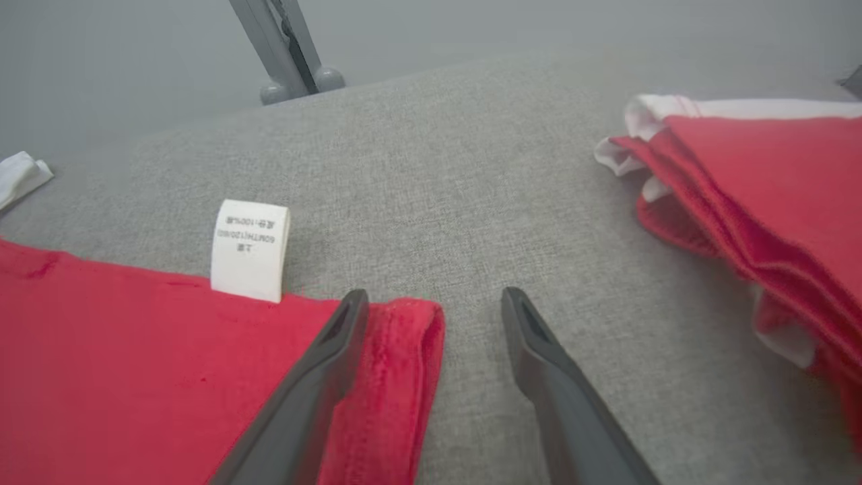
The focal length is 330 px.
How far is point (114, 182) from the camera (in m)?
0.19
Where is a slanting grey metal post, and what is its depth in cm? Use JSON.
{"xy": [271, 17], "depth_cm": 38.6}
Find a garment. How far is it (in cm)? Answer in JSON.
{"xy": [148, 359], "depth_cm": 10.9}
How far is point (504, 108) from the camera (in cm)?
18.6
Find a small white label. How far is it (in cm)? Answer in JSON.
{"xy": [252, 224], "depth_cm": 12.0}
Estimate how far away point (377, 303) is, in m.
0.12
